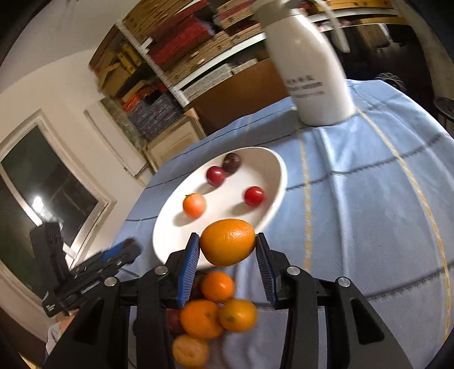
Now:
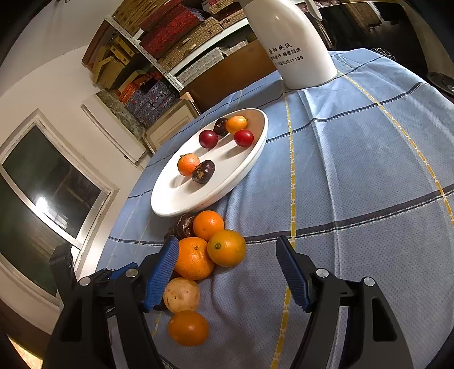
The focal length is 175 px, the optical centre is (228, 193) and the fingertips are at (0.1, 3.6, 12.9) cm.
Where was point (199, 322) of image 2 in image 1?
out of view
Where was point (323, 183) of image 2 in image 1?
[339, 255]
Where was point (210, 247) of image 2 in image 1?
[222, 318]
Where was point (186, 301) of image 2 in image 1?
[196, 358]
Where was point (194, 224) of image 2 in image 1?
[203, 287]
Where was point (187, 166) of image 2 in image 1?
[192, 208]
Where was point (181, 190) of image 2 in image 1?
[185, 231]
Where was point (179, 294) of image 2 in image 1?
[189, 352]
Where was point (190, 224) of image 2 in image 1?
[198, 285]
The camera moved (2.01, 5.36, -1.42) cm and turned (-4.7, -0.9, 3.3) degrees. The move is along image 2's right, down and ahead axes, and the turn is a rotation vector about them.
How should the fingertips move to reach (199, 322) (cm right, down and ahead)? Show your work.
Match in image 1: out of view, so can't triangulate
Depth by eye: about 12.0 cm
Right of the camera: about -2.4 cm
Down from the camera: about 11.1 cm
From the fingertips = (right, down, depth) - fingertips = (-2.4, 11.1, 12.0) - (0.1, 3.6, 12.9) = (-2.5, 7.5, -0.9) cm
Between the fingers? no
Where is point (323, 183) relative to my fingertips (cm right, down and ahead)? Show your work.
Match in image 1: (339, 255)
Lens distortion: too large to triangulate
Depth by eye: about 15.9 cm
Right of the camera: about 9.6 cm
Down from the camera: about -1.0 cm
From the fingertips = (right, down, depth) - fingertips = (9.6, -1.0, 15.9) - (0.1, 3.6, 12.9) = (9.5, -4.6, 3.0) cm
Between the fingers? no
